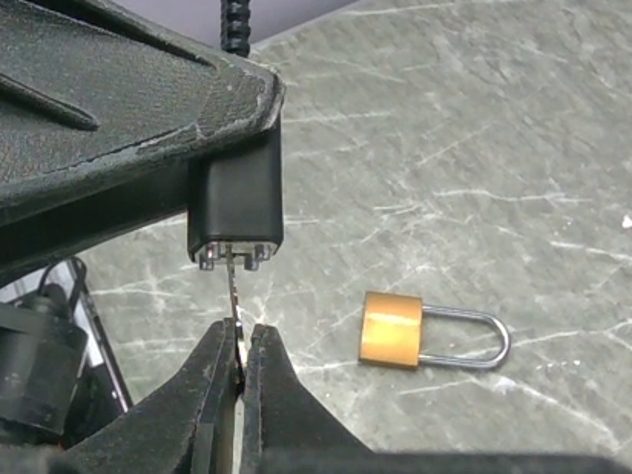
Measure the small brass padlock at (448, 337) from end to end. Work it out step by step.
Actual span ≈ 11.8 cm
Opposite edges: (362, 327), (509, 344)
Apparent span = √((509 - 362)² + (344 - 327)²) = 148 px
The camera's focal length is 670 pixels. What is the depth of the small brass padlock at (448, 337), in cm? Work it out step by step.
Depth = focal length × actual span / apparent span = 670 × 11.8 / 148 = 53.4 cm
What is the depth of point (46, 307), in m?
0.423
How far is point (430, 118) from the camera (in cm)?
61.6
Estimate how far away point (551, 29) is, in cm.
65.3
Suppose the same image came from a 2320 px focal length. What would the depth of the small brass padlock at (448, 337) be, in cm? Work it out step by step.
Depth = focal length × actual span / apparent span = 2320 × 11.8 / 148 = 185.0 cm
